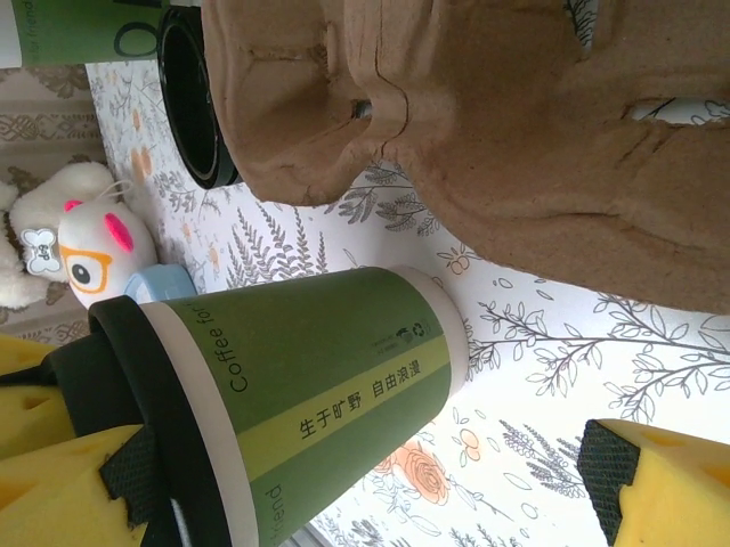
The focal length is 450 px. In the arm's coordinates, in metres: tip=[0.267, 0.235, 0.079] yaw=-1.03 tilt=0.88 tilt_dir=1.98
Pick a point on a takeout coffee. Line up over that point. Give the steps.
Takeout coffee: pixel (331, 381)
Where the gripper would land: (554, 334)
Offset right in the image ≈ -0.028 m
Offset up in the image ≈ -0.002 m
Image right, in the arm's axes = (cos(yaw), sin(yaw)) = (cos(-1.03), sin(-1.03)) = (0.515, -0.857)
Image up, in the arm's axes = (-sin(yaw), cos(yaw)) = (0.857, 0.515)
Move = offset right * image right + offset up * image up = -0.028 * (0.515, -0.857) + (-0.002) * (0.857, 0.515) = (-0.016, 0.023) m
Goal = tip + move = (0.267, 0.235) + (-0.016, 0.023) = (0.251, 0.258) m
Length of the move = sqrt((-0.016)^2 + 0.023^2) = 0.028 m
Lined up before the move (within 0.02 m)? 0.028 >= 0.02, so no
